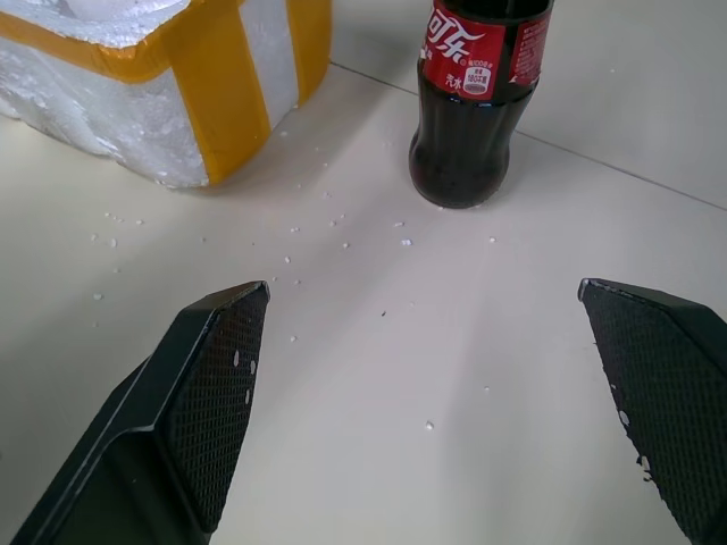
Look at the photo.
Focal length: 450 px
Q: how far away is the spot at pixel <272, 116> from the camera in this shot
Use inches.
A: 11in
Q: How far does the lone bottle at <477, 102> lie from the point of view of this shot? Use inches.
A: 8in
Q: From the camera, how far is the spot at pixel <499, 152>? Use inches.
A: 10in
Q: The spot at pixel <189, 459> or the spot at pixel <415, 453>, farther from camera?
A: the spot at pixel <415, 453>
